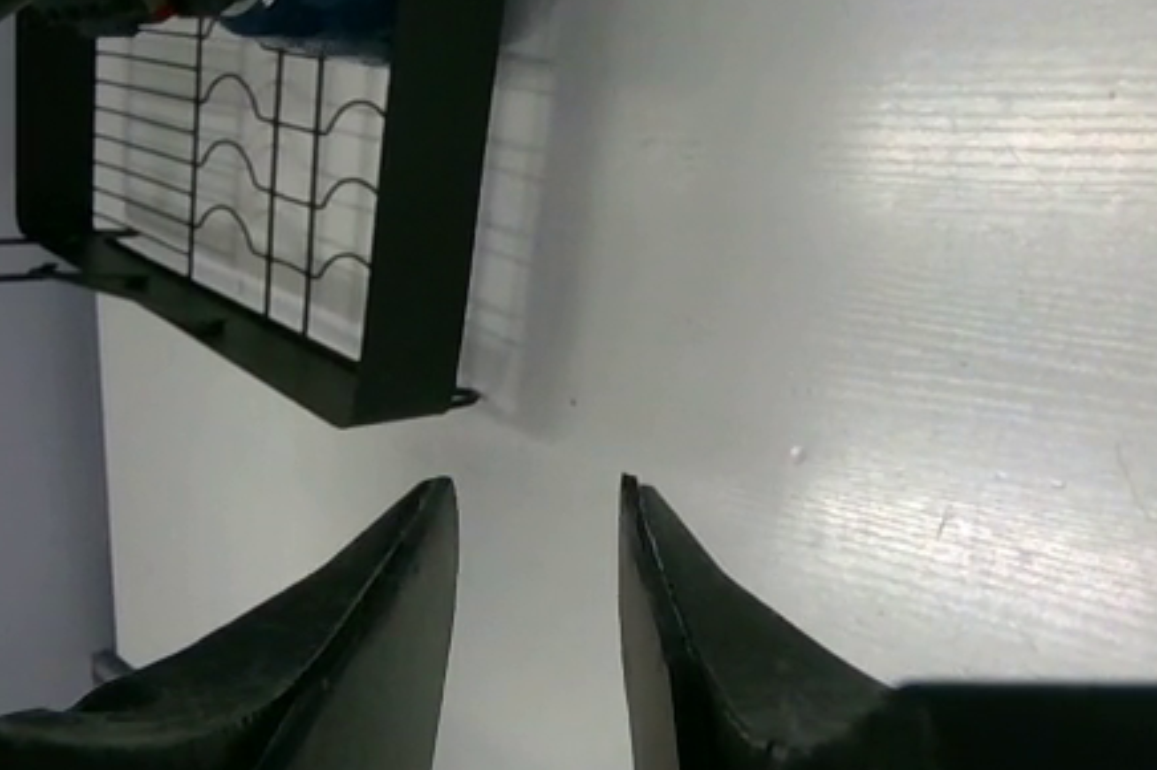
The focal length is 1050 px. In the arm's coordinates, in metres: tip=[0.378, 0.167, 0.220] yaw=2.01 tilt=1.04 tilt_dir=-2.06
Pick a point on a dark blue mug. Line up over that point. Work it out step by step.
Dark blue mug: pixel (327, 3)
Going straight down, the gripper lands at: (1080, 385)
Gap right in the picture ~ -0.226 m
Gap up in the picture ~ 0.125 m
Picture right, in the arm's axes = (cos(yaw), sin(yaw)) = (cos(2.01), sin(2.01)) = (-0.425, 0.905)
Picture up, in the arm's axes = (-sin(yaw), cos(yaw)) = (-0.905, -0.425)
Move = gap right * picture right + gap up * picture up = -0.226 * (-0.425, 0.905) + 0.125 * (-0.905, -0.425) = (-0.017, -0.258) m
New position = tip + move = (0.378, 0.167) + (-0.017, -0.258) = (0.361, -0.091) m
Length of the move = sqrt((-0.017)**2 + (-0.258)**2) = 0.259 m
Lined up before moving (within 0.02 m)? 0.259 >= 0.02, so no
